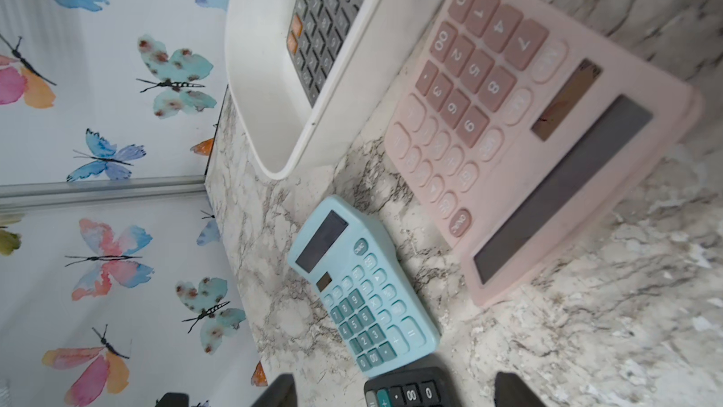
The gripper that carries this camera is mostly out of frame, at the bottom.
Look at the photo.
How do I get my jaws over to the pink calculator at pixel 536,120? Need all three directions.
Right: 69 millimeters, up: 65 millimeters and forward: 86 millimeters.
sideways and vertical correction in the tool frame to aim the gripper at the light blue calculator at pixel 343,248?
Left: 42 millimeters and down: 49 millimeters.
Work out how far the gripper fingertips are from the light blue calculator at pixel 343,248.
178 millimeters.
